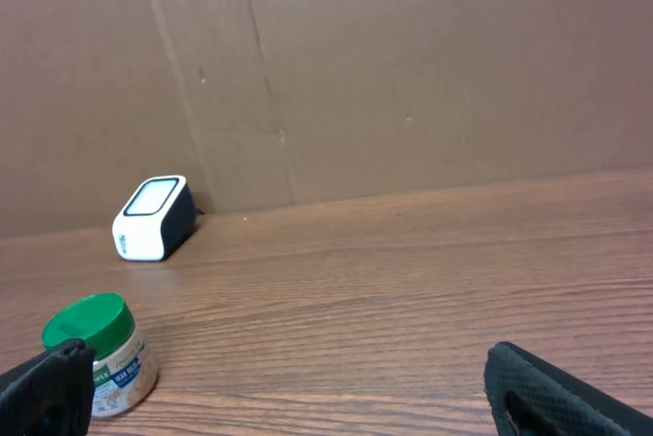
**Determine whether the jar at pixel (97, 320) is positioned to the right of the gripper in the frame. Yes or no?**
No

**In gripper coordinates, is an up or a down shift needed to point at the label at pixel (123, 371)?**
Down

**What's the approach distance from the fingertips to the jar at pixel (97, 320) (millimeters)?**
About 177 millimeters

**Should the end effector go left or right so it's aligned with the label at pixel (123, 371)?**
Left

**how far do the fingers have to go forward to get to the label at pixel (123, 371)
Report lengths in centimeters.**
About 16 centimeters

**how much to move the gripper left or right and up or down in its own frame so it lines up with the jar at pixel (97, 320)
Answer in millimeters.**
Left: 163 millimeters, down: 135 millimeters

